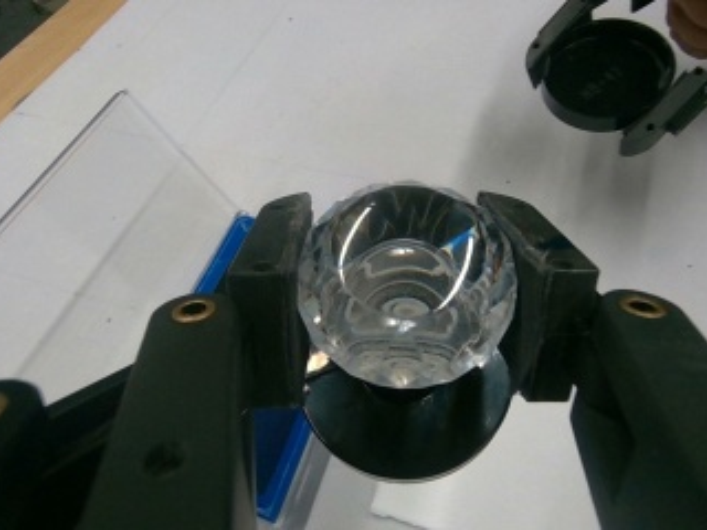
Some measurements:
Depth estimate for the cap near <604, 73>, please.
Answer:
21.2cm
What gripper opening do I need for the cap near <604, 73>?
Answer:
5.5cm
